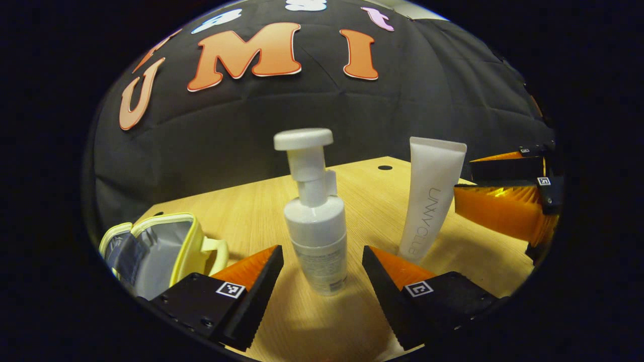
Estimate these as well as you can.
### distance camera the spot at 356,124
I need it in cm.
That's 54.7 centimeters.

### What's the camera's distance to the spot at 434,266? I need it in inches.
The spot at 434,266 sits about 6.0 inches away.

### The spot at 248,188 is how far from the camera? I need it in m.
About 0.484 meters.

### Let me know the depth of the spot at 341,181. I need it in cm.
45.7 centimeters or so.

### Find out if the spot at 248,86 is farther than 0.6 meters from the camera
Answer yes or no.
No

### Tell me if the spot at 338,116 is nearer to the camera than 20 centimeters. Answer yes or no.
No

